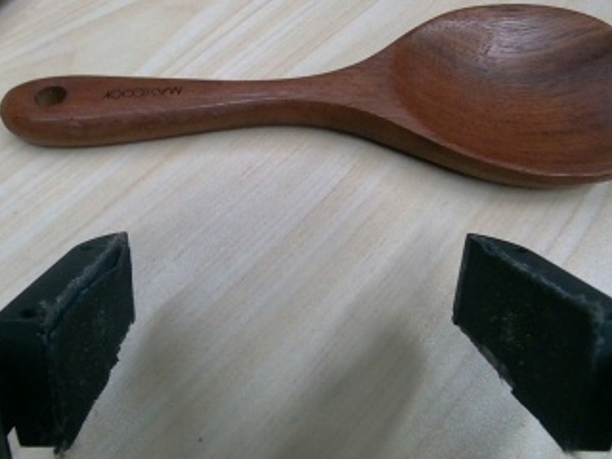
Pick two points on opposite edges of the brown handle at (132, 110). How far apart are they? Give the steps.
True size: about 10.8 cm
Edge pixels: (0, 112), (333, 109)
Size in pixels = sqrt((333 - 0)^2 + (112 - 109)^2) = 333 px
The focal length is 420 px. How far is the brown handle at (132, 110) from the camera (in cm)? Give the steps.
Depth = focal length * true size / size in pixels = 420 * 10.8 / 333 = 13.6 cm
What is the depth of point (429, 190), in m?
0.135
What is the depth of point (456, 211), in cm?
13.2
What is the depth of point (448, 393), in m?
0.109
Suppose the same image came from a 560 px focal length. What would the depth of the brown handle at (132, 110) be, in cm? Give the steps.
Depth = focal length * true size / size in pixels = 560 * 10.8 / 333 = 18.2 cm
